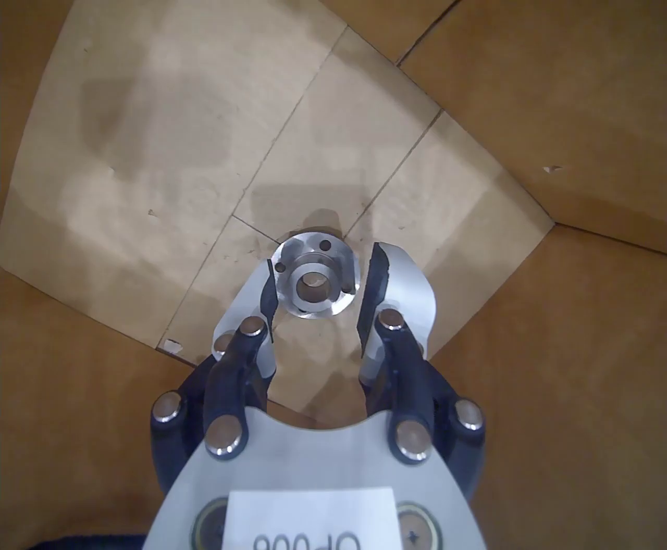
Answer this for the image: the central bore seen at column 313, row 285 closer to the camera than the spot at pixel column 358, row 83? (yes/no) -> no
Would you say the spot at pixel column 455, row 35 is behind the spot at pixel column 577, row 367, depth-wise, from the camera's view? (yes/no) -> no
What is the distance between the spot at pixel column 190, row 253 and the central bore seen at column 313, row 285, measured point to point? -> 7.6 cm
